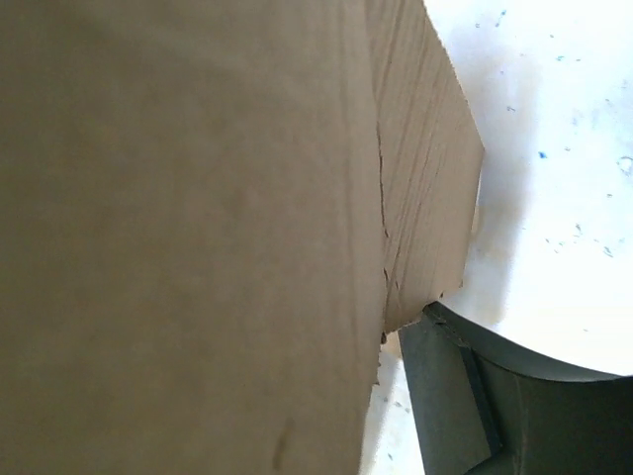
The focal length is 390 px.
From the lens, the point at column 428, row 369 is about 4.2 in away.
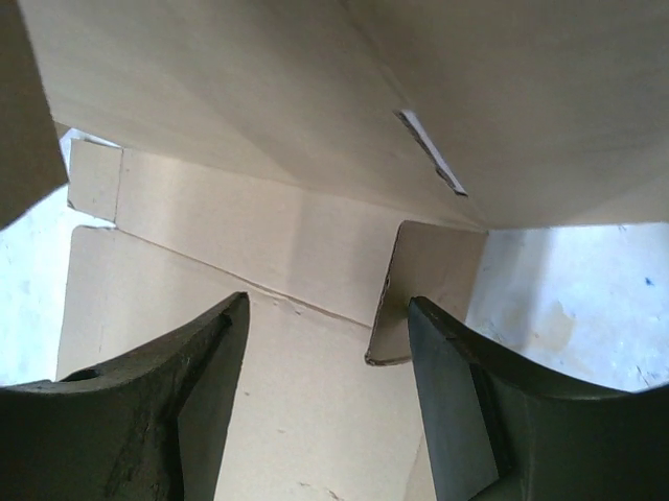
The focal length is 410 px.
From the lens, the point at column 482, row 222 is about 6.9 in away.
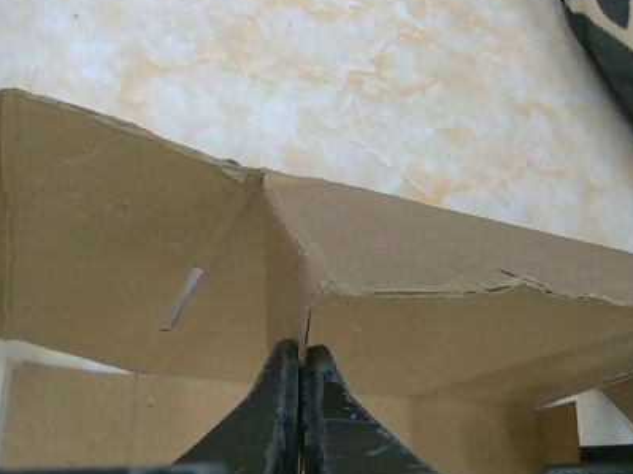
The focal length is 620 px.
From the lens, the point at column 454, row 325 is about 11.2 in away.
